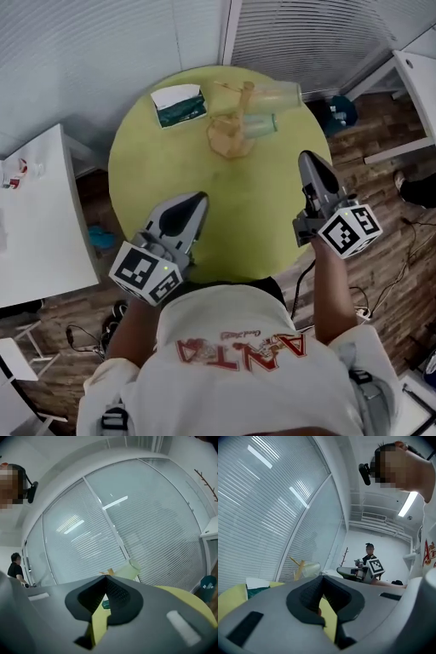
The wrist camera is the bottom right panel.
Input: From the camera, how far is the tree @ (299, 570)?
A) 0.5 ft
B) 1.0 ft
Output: B) 1.0 ft
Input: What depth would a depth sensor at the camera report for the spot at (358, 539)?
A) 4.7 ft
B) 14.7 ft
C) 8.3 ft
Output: C) 8.3 ft
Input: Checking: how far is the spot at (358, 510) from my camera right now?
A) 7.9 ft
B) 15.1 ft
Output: A) 7.9 ft
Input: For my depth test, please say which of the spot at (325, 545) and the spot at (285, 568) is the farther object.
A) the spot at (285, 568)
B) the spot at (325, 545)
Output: B) the spot at (325, 545)
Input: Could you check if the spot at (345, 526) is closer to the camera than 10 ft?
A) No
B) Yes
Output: B) Yes
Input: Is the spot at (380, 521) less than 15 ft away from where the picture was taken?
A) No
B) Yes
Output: B) Yes
